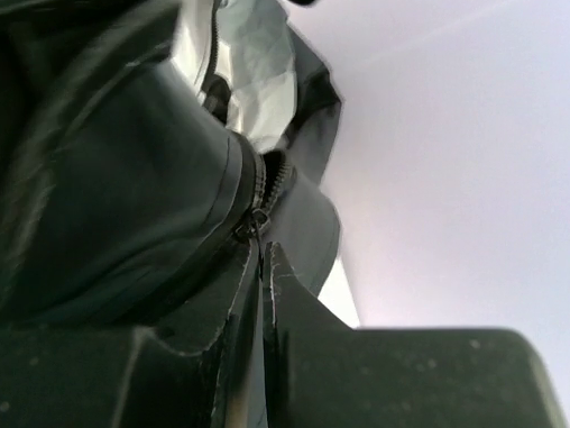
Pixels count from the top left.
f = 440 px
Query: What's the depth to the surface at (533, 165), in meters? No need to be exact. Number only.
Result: 0.61
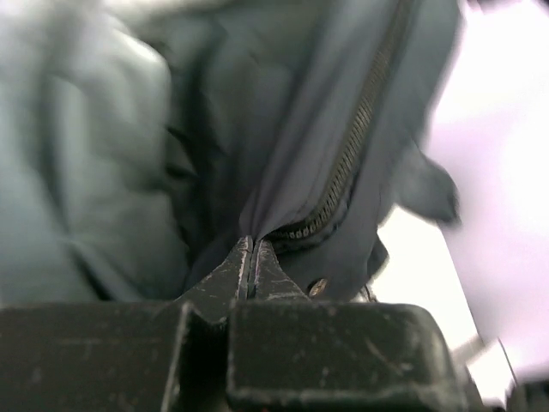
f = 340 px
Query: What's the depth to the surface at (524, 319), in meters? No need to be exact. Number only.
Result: 0.65
